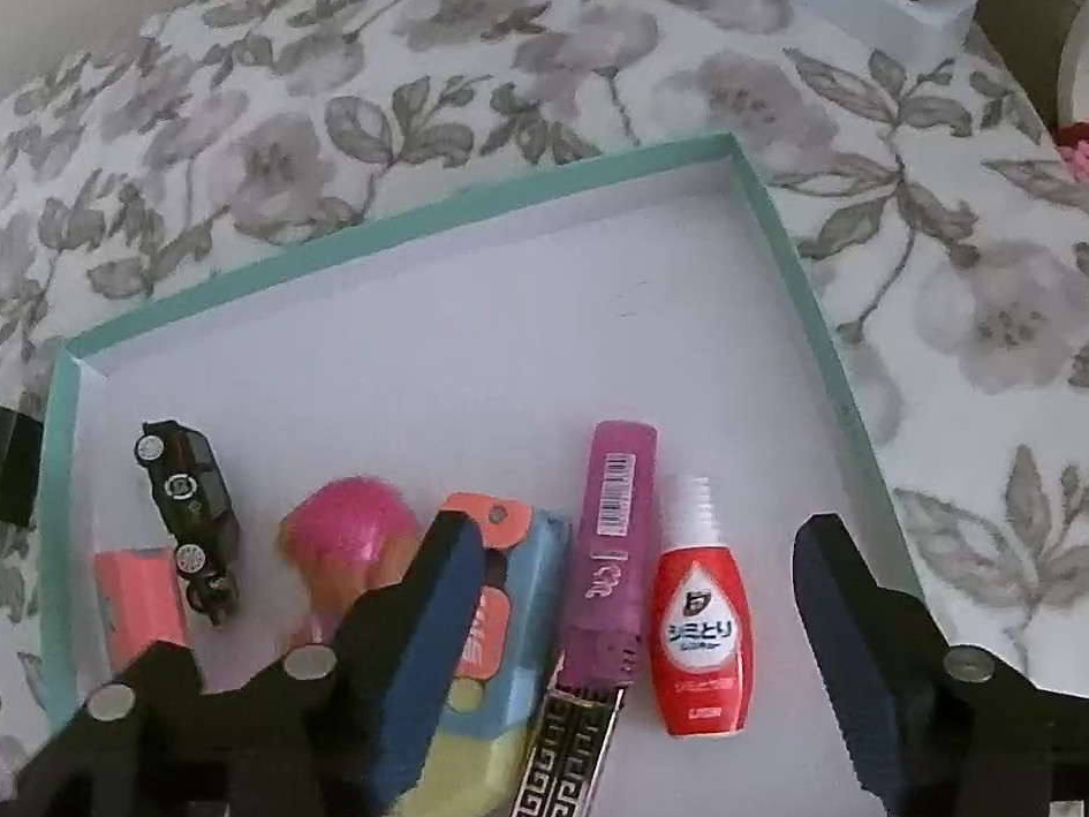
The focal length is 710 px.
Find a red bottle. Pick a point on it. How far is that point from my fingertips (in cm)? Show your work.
Where the fingertips would meet: pixel (636, 534), depth ~ 12.9 cm
Red bottle: pixel (698, 596), depth ~ 17.9 cm
Ahead = object depth - fingertip depth = 17.9 - 12.9 = 5.0 cm
Right of the fingertips ~ 1.7 cm
Down from the fingertips ~ 3.2 cm
Distance = sqrt(ahead**2 + right**2 + down**2) = sqrt(5.0**2 + 1.7**2 + 3.2**2) = 6.2 cm
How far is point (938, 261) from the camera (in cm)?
24.1
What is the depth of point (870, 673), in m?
0.077
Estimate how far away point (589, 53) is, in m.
0.303
